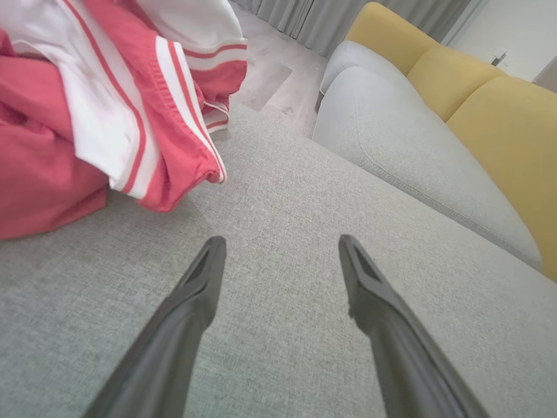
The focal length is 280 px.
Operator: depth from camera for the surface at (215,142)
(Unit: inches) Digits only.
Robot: 10.3
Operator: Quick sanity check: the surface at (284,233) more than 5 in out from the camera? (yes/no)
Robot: yes
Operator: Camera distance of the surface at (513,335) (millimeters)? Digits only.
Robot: 240
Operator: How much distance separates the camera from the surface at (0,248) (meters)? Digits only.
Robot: 0.125
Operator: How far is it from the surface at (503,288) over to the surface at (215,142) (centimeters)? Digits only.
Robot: 33.7
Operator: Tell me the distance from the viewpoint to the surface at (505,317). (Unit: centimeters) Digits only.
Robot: 25.4
